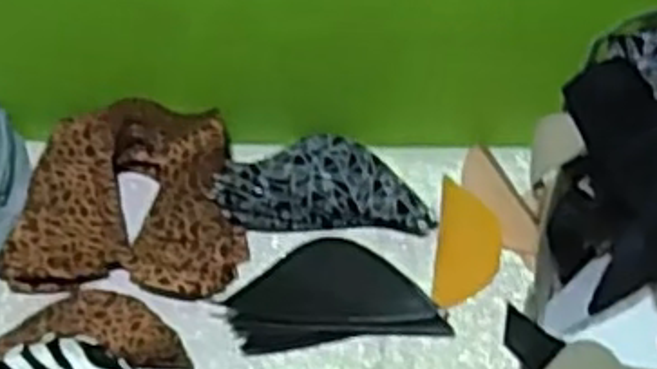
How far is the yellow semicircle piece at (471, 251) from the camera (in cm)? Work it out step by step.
Opposite edges: (455, 181), (443, 309)
True size ≈ 8.9 cm
Apparent size = √((455 - 443)² + (309 - 181)²) = 129 px
Focal length ≈ 1070 px
Depth = focal length · true size / apparent size = 1070 · 8.9 / 129 = 73.8 cm
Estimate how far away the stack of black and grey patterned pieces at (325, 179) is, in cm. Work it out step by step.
Opposite edges: (215, 198), (426, 204)
True size ≈ 15.1 cm
Apparent size = √((426 - 215)² + (204 - 198)²) = 211 px
Depth = focal length · true size / apparent size = 1070 · 15.1 / 211 = 76.6 cm
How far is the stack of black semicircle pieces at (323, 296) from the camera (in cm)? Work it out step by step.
Opposite edges: (227, 320), (432, 300)
True size ≈ 13.9 cm
Apparent size = √((432 - 227)² + (320 - 300)²) = 206 px
Depth = focal length · true size / apparent size = 1070 · 13.9 / 206 = 72.2 cm
